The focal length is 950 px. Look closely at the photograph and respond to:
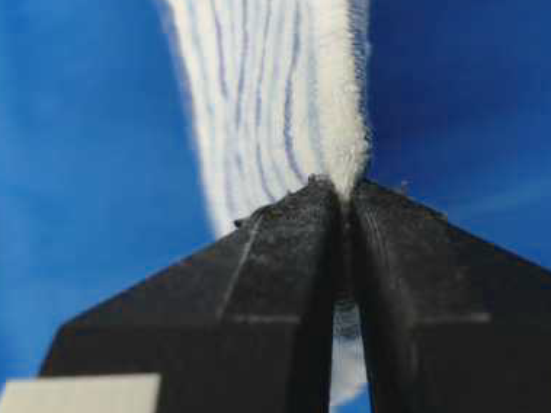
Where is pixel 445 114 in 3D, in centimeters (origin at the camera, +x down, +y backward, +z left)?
(-3.3, -33.7, -6.1)

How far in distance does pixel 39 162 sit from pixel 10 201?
0.057 feet

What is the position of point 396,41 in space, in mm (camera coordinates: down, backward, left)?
(-61, -345, -44)

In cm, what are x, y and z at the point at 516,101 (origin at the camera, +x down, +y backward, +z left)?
(-3.8, -33.5, -8.7)

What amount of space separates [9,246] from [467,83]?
175 mm

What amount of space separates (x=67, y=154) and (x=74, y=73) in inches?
1.23

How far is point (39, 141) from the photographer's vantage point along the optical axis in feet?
1.154

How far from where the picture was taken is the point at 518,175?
33.0 centimetres

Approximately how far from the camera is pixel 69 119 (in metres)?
0.352

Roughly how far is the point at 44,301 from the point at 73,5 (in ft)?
0.367

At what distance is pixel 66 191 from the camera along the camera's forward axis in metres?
0.347

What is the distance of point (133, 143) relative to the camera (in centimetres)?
34.7

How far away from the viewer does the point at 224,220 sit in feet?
1.100

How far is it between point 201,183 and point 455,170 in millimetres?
91

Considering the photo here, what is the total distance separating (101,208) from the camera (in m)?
0.344

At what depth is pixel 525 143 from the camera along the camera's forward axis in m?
0.332

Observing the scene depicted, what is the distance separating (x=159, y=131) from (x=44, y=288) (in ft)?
0.226

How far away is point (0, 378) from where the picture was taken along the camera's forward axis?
0.338 m
